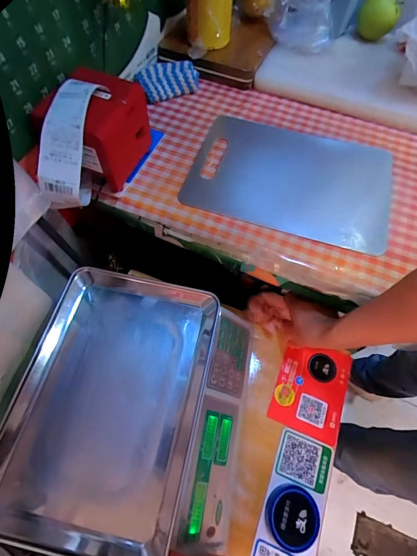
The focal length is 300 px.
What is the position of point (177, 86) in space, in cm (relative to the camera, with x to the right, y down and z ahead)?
(-6.4, -39.4, 62.2)

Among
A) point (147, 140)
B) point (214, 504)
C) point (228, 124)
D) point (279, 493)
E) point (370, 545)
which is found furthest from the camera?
point (370, 545)

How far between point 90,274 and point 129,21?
19.14 inches

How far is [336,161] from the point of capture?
22.08 inches

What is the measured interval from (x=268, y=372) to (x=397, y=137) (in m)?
0.516

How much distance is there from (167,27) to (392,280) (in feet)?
2.321

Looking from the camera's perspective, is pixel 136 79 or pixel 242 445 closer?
pixel 242 445

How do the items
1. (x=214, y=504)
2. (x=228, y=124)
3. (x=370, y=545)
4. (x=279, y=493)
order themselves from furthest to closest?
(x=370, y=545), (x=228, y=124), (x=279, y=493), (x=214, y=504)

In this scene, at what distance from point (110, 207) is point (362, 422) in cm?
118.2

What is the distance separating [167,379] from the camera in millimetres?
657

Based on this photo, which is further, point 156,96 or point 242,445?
point 156,96

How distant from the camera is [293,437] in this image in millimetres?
495

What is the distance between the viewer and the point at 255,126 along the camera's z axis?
0.605m

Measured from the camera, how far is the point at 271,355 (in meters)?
0.551

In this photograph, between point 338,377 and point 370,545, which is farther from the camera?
point 370,545

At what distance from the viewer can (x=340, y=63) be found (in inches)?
26.08

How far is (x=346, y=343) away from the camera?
44.0 cm

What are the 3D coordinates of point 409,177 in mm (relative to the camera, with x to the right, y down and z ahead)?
(360, -180, 539)

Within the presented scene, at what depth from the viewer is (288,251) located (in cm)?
46.4

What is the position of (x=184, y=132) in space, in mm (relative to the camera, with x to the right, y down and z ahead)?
(-48, -286, 593)

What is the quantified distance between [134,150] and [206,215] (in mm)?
161

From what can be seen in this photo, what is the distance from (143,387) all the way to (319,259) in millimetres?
433

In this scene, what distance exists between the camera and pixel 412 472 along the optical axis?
19.73 inches
